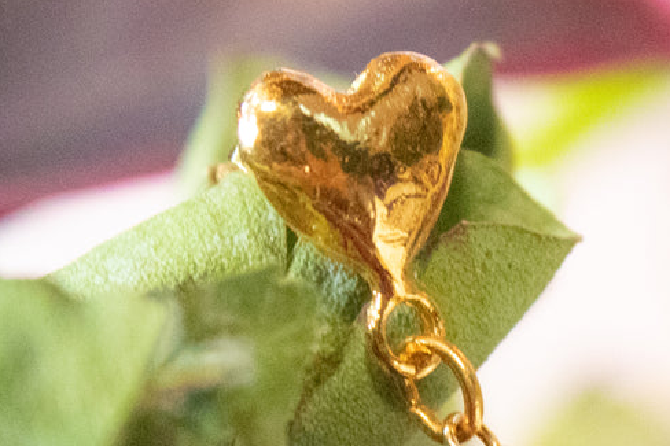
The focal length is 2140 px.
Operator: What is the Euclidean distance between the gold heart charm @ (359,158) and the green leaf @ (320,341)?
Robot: 0.7 centimetres
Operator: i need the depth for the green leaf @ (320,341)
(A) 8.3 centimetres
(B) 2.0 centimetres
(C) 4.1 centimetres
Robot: A
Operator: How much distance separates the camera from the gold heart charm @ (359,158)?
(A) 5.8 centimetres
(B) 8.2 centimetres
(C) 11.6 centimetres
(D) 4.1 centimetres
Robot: B
